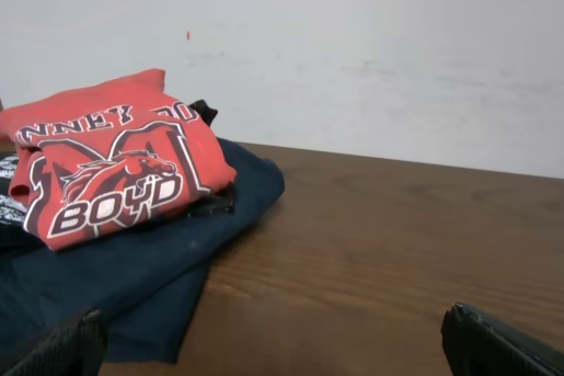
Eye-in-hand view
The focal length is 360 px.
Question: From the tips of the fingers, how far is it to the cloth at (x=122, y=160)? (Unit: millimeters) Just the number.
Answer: 228

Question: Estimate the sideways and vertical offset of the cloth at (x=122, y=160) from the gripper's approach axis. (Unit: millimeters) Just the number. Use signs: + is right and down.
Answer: [-120, 24]

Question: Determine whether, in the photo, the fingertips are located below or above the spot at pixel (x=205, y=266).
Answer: below

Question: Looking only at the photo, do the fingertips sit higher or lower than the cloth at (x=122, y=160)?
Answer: lower

